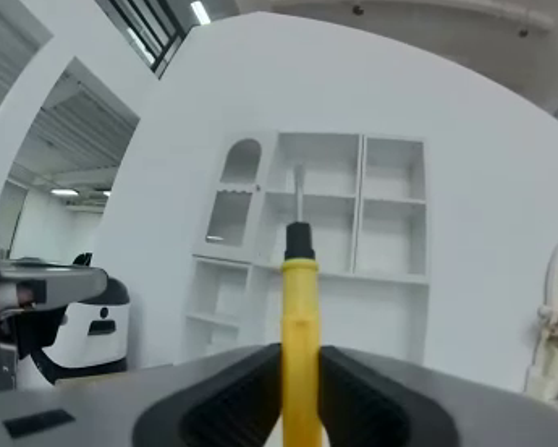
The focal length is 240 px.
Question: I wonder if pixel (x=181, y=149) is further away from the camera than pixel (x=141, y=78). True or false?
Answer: false

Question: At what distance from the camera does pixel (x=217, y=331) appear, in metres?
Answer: 1.19 m

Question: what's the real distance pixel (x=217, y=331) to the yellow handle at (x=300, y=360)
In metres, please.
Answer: 1.24 m

